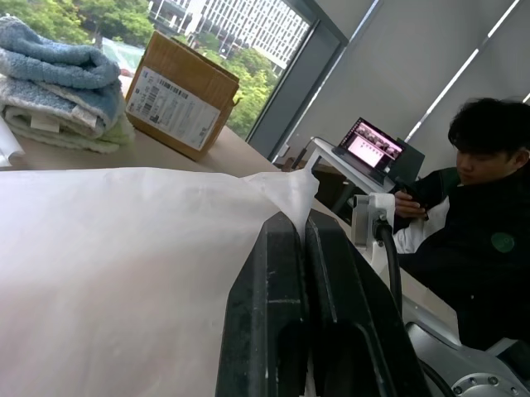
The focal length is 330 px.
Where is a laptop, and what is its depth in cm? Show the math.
Position in the image: (367, 148)
Edges: (346, 135), (391, 165)
Size in the image = √((391 − 346)² + (165 − 135)²) = 54 px
Real size ≈ 17.8 cm
Depth = focal length × real size / size in the image = 330 × 17.8 / 54 = 108.8 cm
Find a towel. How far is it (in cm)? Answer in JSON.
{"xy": [30, 57], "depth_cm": 32.7}
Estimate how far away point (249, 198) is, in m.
0.102
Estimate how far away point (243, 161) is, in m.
0.629
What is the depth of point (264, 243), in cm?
7.4
